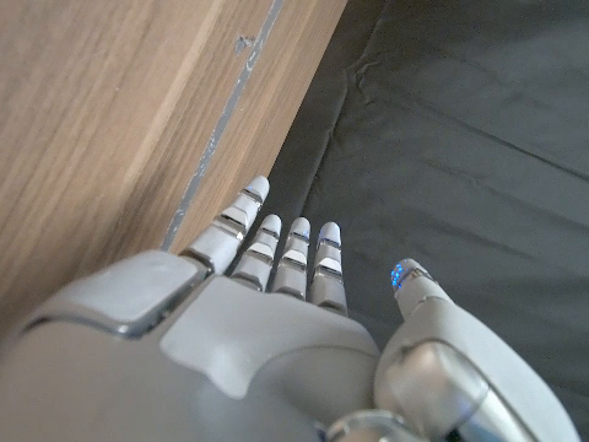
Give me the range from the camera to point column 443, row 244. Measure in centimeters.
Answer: 49.6
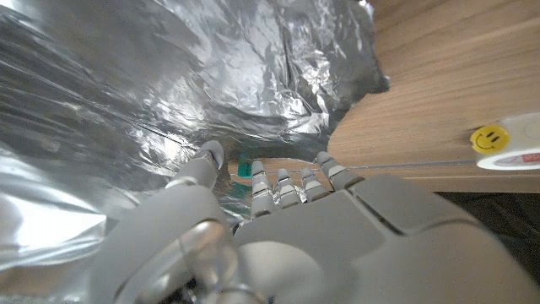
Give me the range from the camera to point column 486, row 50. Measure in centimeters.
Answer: 11.1
